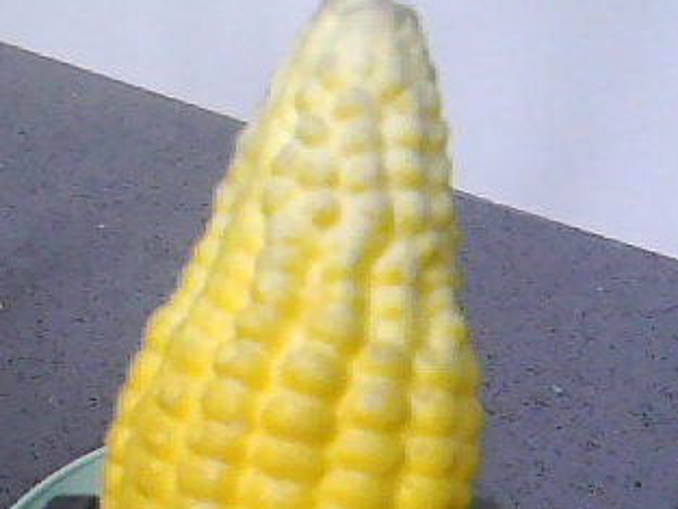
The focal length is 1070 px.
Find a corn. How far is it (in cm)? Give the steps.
Location: (293, 434)
Endpoints: (116, 414), (476, 451)
Span in the image = sqrt((476 - 116)^2 + (451 - 414)^2) = 362 px
Actual span ≈ 3.6 cm
Distance = focal length * actual span / span in the image = 1070 * 3.6 / 362 = 10.6 cm
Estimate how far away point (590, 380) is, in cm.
52.3
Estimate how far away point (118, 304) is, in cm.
57.0
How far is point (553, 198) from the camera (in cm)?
62.6
